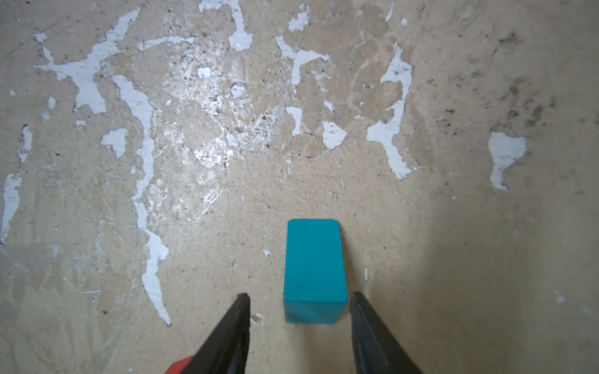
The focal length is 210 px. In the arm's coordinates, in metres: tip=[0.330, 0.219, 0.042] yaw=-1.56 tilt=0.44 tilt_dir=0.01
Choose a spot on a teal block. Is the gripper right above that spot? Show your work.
Teal block: at (314, 294)
Spot straight below the gripper: (296, 299)
Error right in the picture ≈ 0.009 m
Error up in the picture ≈ 0.003 m
Picture right, in the arm's axes = (cos(yaw), sin(yaw)) = (cos(-1.56), sin(-1.56)) = (0.011, -1.000)
Picture up, in the arm's axes = (-sin(yaw), cos(yaw)) = (1.000, 0.011)
Move = error right × picture right + error up × picture up = 0.009 × (0.011, -1.000) + 0.003 × (1.000, 0.011) = (0.003, -0.009) m
Target = tip + move = (0.330, 0.219) + (0.003, -0.009) = (0.333, 0.210) m
Distance to move = √(0.003² + (-0.009)²) = 0.009 m
Lined up (within 0.02 m)? 0.009 < 0.02, so yes
